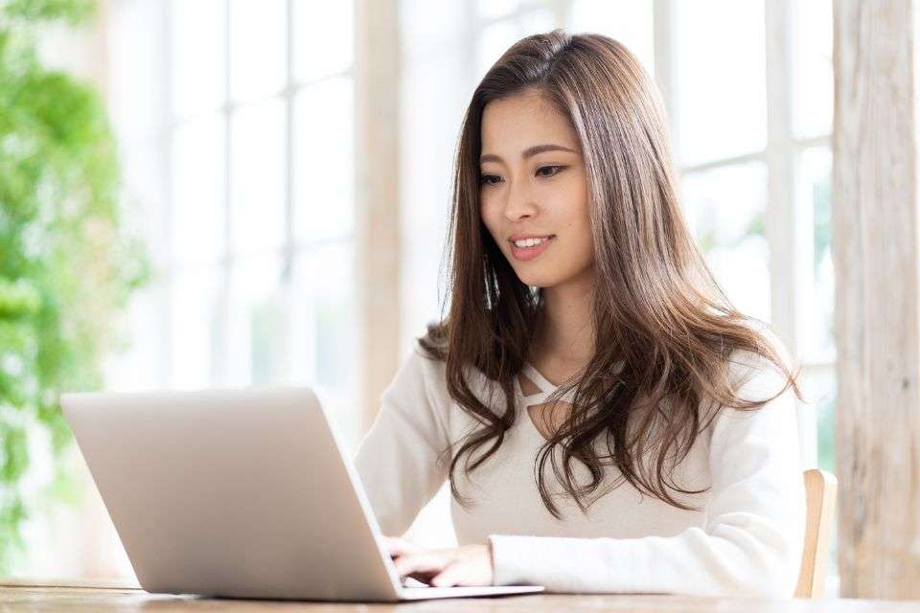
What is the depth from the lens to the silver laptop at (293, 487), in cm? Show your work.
Edges: (61, 399), (541, 590)
Physical span across the line of sight ≈ 40.2 cm
Apparent span = √((541 − 61)² + (590 − 399)²) = 517 px
Focal length ≈ 2350 px
Depth = focal length × physical span ÷ apparent span = 2350 × 40.2 ÷ 517 = 182.7 cm
